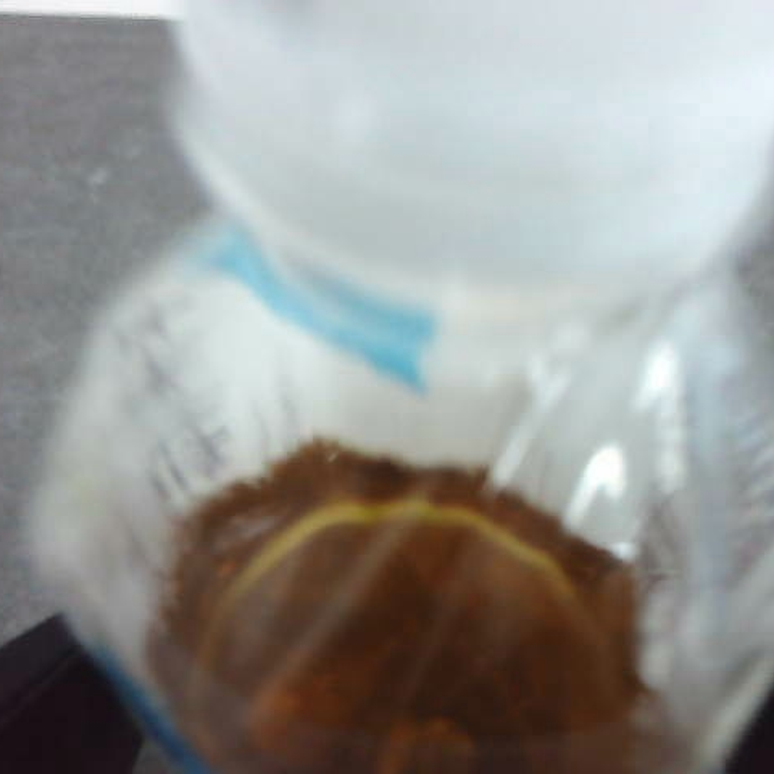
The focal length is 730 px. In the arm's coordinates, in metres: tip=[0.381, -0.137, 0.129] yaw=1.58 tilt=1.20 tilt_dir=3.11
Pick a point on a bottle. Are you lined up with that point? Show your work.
Bottle: pixel (374, 579)
Spot straight below the gripper: (425, 628)
Gap right in the image ~ -0.010 m
Gap up in the image ~ 0.020 m
Image right, in the arm's axes = (cos(yaw), sin(yaw)) = (cos(1.58), sin(1.58)) = (-0.009, 1.000)
Image up, in the arm's axes = (-sin(yaw), cos(yaw)) = (-1.000, -0.009)
Move = gap right * image right + gap up * image up = -0.010 * (-0.009, 1.000) + 0.020 * (-1.000, -0.009) = (-0.020, -0.010) m
New position = tip + move = (0.381, -0.137) + (-0.020, -0.010) = (0.361, -0.147) m
Distance to move = sqrt((-0.020)**2 + (-0.010)**2) = 0.022 m
Lined up (within 0.02 m)? 0.022 >= 0.02, so no
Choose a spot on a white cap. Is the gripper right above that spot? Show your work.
White cap: pixel (574, 144)
Spot straight below the gripper: (425, 628)
Gap right in the image ~ 0.097 m
Gap up in the image ~ 0.361 m
Image right, in the arm's axes = (cos(yaw), sin(yaw)) = (cos(1.58), sin(1.58)) = (-0.009, 1.000)
Image up, in the arm's axes = (-sin(yaw), cos(yaw)) = (-1.000, -0.009)
Move = gap right * image right + gap up * image up = 0.097 * (-0.009, 1.000) + 0.361 * (-1.000, -0.009) = (-0.362, 0.094) m
New position = tip + move = (0.381, -0.137) + (-0.362, 0.094) = (0.019, -0.043) m
Distance to move = sqrt((-0.362)**2 + 0.094**2) = 0.374 m
Lined up (within 0.02 m)? 0.374 >= 0.02, so no
